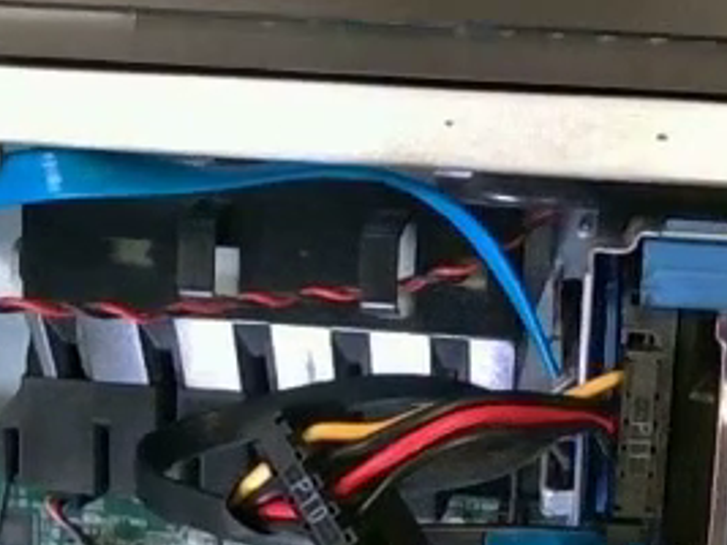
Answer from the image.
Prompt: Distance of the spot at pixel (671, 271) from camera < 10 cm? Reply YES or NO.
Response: NO

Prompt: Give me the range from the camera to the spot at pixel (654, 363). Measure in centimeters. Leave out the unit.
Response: 15.8

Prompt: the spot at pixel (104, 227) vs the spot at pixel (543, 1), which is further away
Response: spot at pixel (104, 227)

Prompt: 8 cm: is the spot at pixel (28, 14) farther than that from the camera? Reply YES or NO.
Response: YES

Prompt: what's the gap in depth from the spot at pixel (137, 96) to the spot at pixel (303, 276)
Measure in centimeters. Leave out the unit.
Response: 6.3

